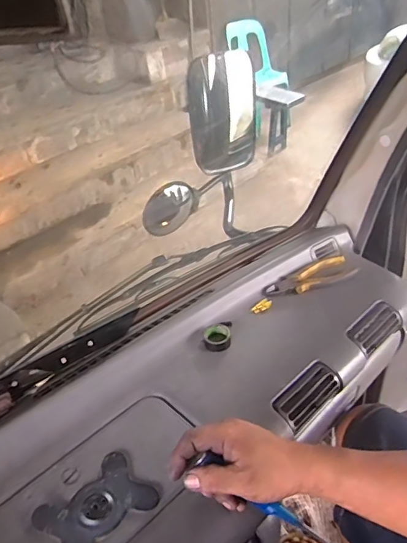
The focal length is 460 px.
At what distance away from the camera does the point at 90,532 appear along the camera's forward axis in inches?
19.04

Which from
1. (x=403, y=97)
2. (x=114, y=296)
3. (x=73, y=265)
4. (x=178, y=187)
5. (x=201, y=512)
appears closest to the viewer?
(x=201, y=512)

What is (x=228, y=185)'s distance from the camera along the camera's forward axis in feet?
3.900

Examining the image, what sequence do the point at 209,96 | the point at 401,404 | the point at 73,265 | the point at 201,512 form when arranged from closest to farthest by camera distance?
the point at 201,512 → the point at 209,96 → the point at 401,404 → the point at 73,265

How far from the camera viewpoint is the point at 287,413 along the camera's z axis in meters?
0.584

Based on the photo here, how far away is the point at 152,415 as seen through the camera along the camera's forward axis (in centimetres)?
59.8

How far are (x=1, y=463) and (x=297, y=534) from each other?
731 mm

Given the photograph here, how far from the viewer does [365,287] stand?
751 millimetres

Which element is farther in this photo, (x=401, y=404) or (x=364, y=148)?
(x=401, y=404)

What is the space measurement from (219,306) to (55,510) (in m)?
0.364

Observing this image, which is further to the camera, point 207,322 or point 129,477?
point 207,322

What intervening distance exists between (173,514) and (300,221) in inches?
24.39

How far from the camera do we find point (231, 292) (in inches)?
30.04

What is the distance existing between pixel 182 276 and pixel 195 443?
39.6cm

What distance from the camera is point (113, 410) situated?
61.4 centimetres

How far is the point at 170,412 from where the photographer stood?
597mm

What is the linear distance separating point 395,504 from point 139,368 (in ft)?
1.214

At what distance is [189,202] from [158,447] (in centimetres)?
68.4

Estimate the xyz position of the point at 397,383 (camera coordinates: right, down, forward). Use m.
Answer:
(0.637, 0.367, 1.457)

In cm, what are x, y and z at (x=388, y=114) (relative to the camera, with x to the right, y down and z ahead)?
(28.2, -23.8, 70.3)

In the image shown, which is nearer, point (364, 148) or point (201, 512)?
point (201, 512)

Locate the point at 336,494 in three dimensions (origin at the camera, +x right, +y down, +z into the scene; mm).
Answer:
(132, 221, 436)

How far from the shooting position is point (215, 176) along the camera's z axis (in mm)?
1154
